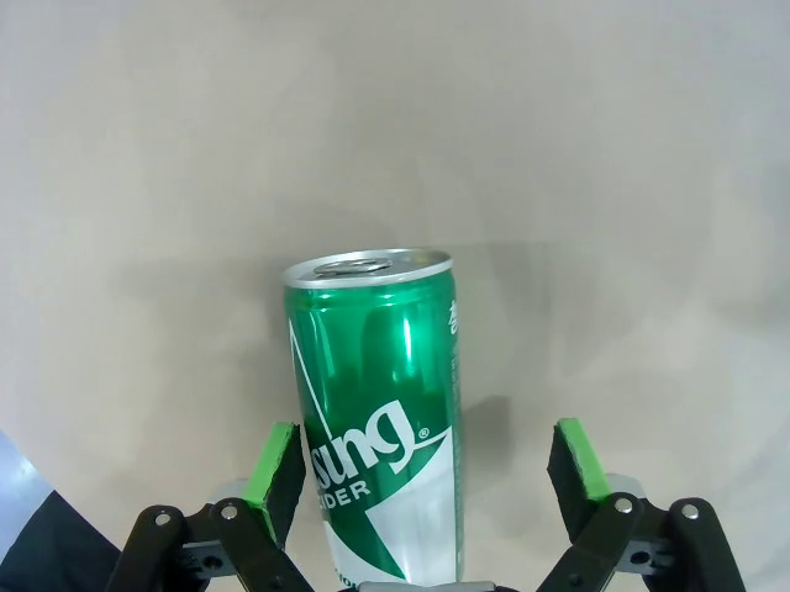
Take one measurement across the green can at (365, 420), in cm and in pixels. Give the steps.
True size ≈ 4.7 cm
Endpoints: (304, 426), (459, 412)
Size in pixels = √((459 − 304)² + (426 − 412)²) = 156 px
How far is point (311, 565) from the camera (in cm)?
19.6
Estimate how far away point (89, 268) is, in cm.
16.3
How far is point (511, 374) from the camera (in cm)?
16.5
